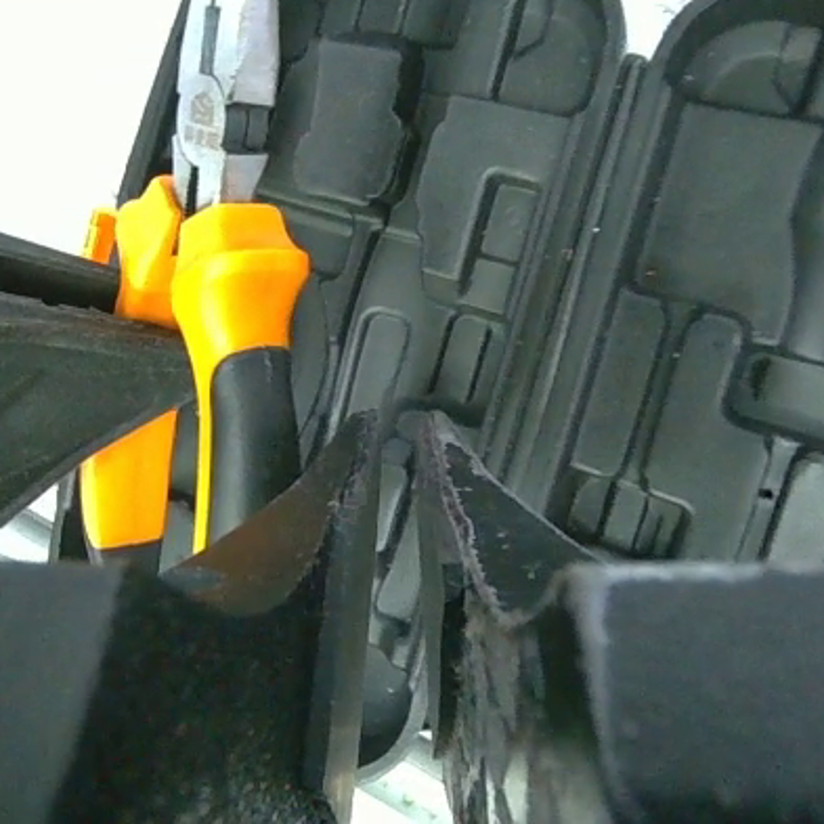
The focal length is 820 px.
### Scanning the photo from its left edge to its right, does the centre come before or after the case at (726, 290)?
before

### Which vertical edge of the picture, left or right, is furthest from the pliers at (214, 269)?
right

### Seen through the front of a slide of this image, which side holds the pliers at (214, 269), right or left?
left

